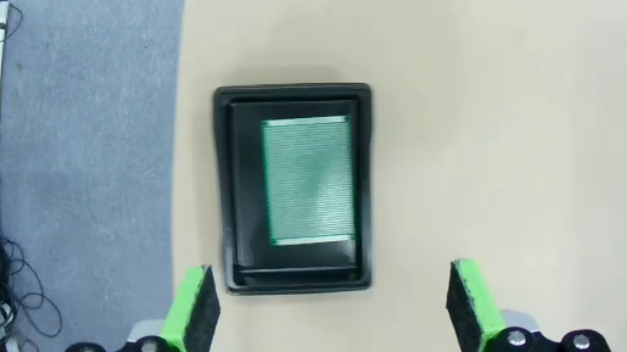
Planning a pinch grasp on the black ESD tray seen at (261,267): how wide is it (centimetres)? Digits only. 13.1
